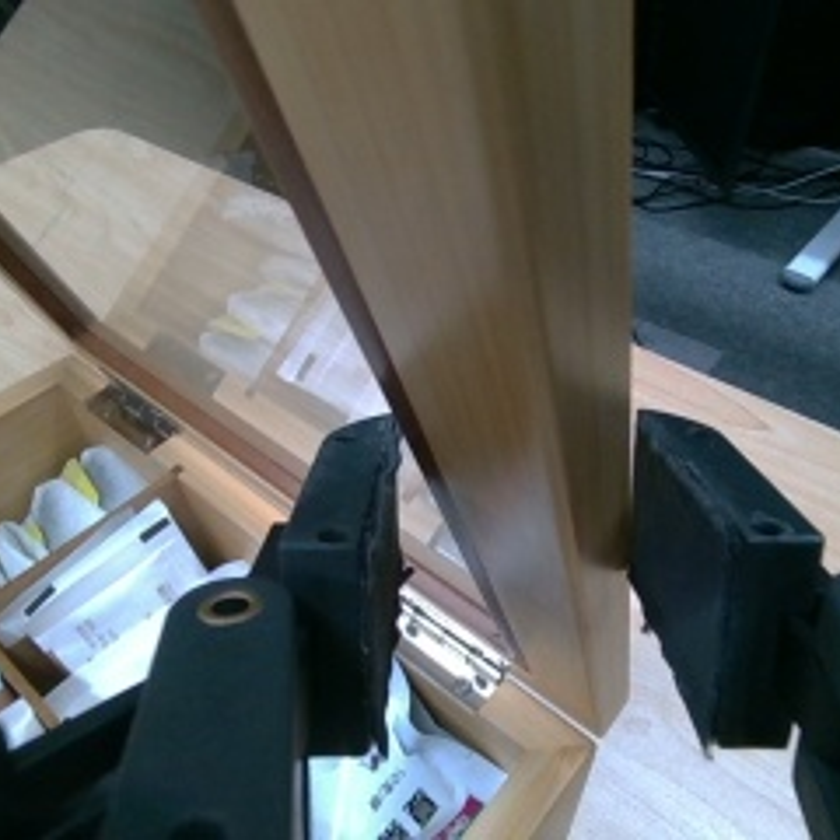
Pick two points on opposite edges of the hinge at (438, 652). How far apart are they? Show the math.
True span: about 1.4 cm
Endpoints: (424, 670), (459, 627)
Span in the image = sqrt((459 - 424)^2 + (670 - 627)^2) = 55 px
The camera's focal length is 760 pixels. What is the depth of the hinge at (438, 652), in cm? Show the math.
Distance = focal length * true span / span in the image = 760 * 1.4 / 55 = 19.3 cm
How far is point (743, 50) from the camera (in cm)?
142.5
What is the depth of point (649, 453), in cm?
9.4
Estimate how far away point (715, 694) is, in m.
0.077
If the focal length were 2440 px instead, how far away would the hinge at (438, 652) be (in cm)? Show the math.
Distance = focal length * true span / span in the image = 2440 * 1.4 / 55 = 62.1 cm
